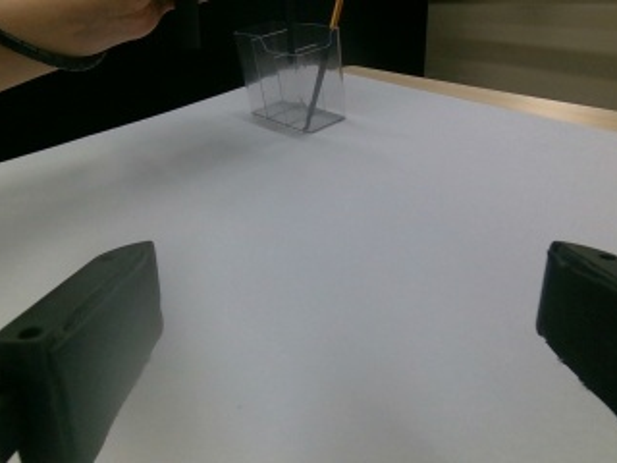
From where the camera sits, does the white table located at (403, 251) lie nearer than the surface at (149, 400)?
nope
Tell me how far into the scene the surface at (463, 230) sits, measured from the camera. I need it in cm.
It's roughly 28.9 cm from the lens.
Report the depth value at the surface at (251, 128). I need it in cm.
That's 51.1 cm.
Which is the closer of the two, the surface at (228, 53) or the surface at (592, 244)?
Pretty sure it's the surface at (592, 244).
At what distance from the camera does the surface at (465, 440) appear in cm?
Roughly 17.3 cm.
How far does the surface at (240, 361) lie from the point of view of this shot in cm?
It's 22.5 cm away.
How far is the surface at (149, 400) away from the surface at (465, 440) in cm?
Just about 15.2 cm.
